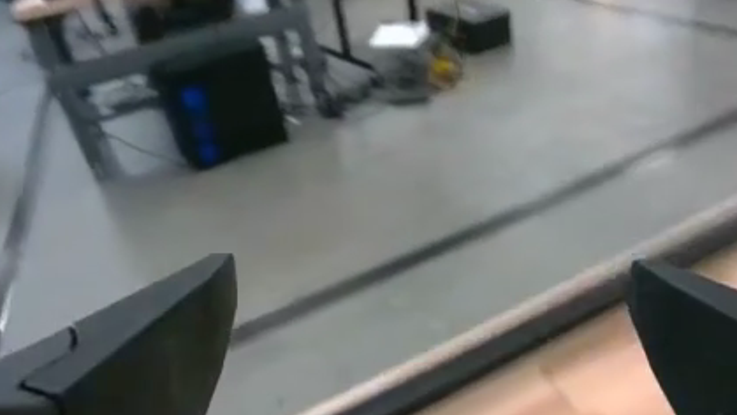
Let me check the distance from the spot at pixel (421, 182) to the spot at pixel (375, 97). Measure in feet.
The estimated distance from the spot at pixel (375, 97) to the spot at pixel (421, 182) is 3.0 feet.

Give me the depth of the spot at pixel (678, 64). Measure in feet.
Judging by eye, the spot at pixel (678, 64) is 8.8 feet from the camera.

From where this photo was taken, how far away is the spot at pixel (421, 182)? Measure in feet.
The spot at pixel (421, 182) lies at roughly 7.4 feet from the camera.

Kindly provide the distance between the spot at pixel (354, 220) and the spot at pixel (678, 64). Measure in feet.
The spot at pixel (678, 64) lies at a distance from the spot at pixel (354, 220) of about 6.0 feet.

